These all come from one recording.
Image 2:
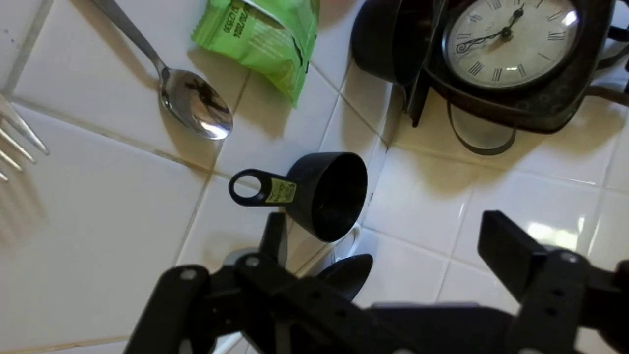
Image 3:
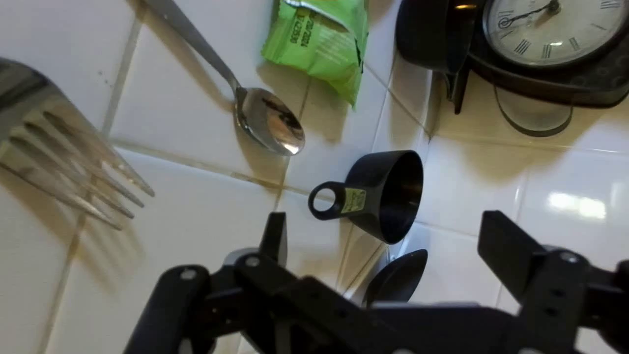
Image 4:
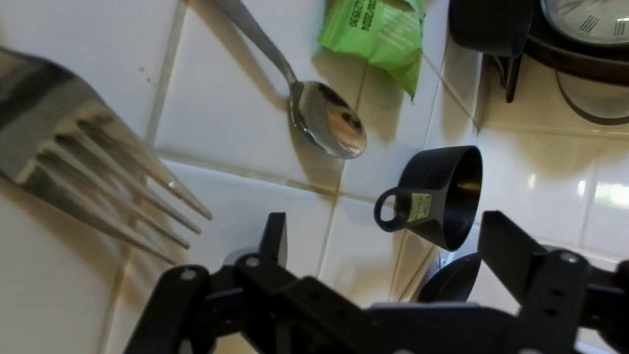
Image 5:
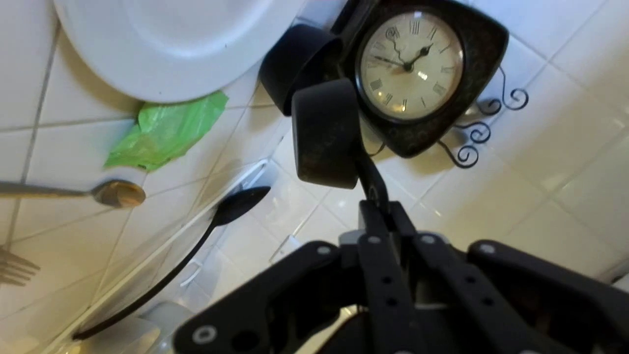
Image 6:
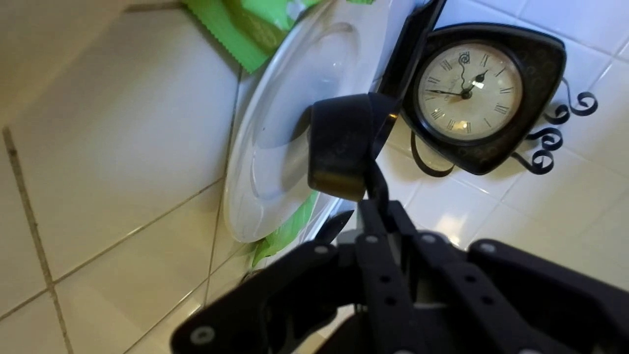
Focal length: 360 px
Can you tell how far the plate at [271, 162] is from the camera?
Approx. 27.5 centimetres.
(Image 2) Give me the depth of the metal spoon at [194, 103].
Approx. 20.0 centimetres.
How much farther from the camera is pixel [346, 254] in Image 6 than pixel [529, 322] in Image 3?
4.8 centimetres.
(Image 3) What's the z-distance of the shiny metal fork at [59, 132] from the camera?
Approx. 12.2 centimetres.
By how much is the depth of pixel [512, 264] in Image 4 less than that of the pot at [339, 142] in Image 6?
7.7 centimetres.
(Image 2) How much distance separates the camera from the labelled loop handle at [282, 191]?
Approx. 24.5 centimetres.
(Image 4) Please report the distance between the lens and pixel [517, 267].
Approx. 13.1 centimetres.
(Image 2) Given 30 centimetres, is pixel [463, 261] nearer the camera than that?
No.
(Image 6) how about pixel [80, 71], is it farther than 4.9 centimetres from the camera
Yes.
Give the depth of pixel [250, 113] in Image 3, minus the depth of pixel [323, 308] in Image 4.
9.9 centimetres.
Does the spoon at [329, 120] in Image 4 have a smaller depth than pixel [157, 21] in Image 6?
No.
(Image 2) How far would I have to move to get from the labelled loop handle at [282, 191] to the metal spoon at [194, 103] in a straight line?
Approx. 8.1 centimetres.
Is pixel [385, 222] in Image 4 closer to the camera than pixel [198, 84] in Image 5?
Yes.
